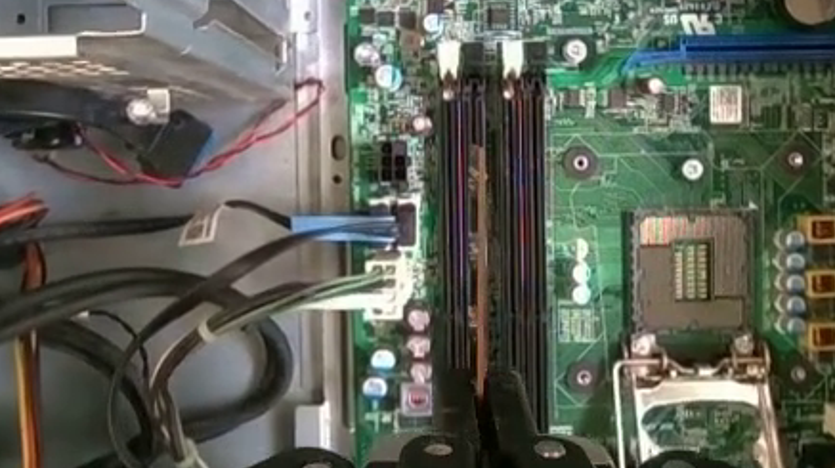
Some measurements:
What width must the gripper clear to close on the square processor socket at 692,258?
1.6 inches
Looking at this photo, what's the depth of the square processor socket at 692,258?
10.3 inches
